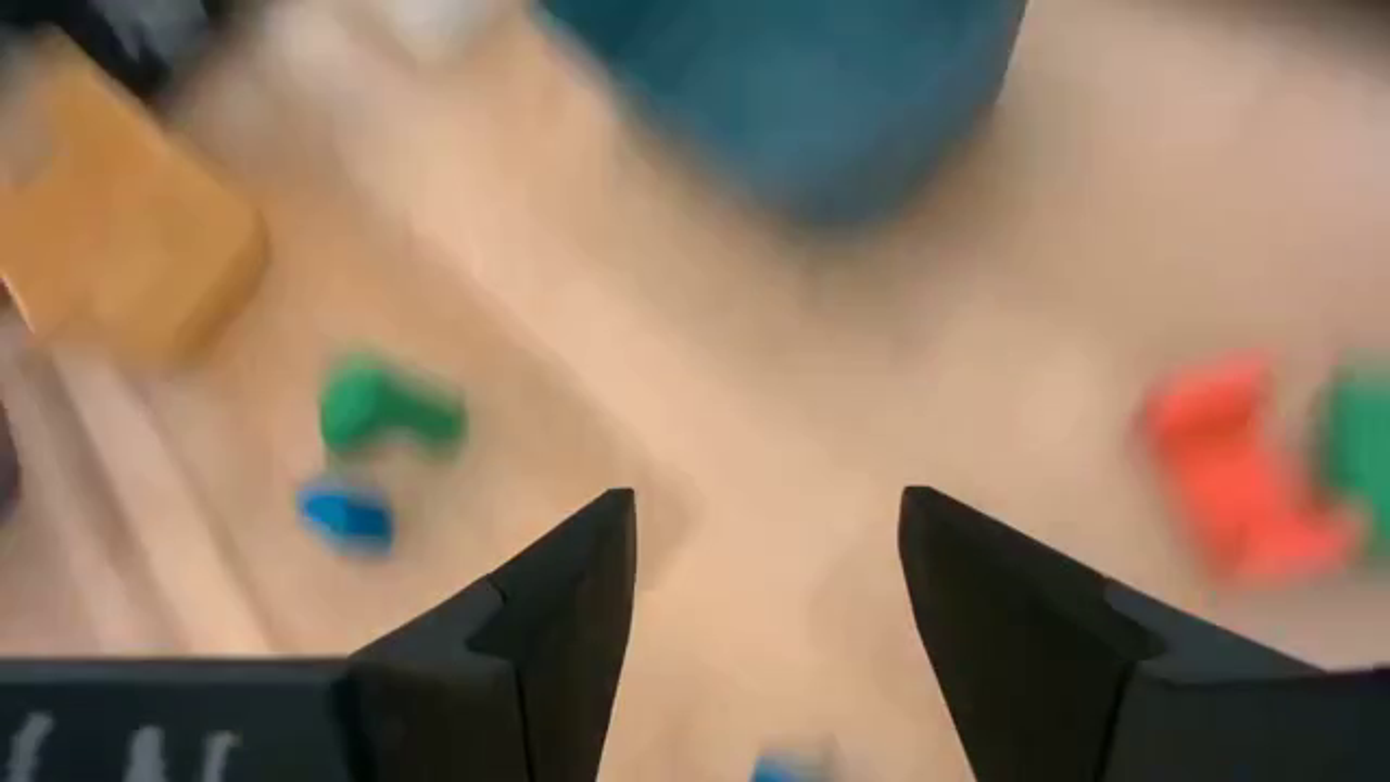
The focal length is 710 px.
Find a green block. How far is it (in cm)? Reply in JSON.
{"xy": [378, 402], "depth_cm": 30.0}
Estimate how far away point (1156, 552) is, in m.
0.224
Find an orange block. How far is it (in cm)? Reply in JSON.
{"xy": [1271, 539], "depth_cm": 19.5}
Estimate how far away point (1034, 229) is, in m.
0.269
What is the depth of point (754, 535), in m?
0.270
